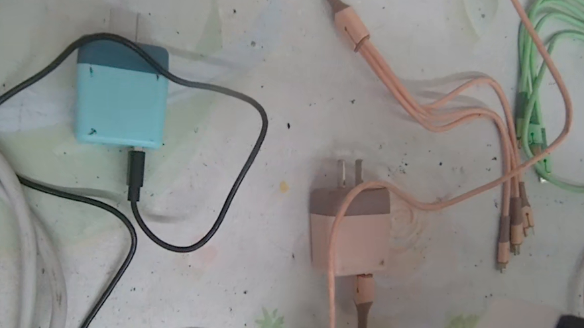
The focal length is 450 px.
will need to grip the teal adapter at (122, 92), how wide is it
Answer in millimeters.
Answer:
39
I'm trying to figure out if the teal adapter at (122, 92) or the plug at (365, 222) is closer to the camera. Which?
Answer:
teal adapter
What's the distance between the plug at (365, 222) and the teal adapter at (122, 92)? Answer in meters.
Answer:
0.15
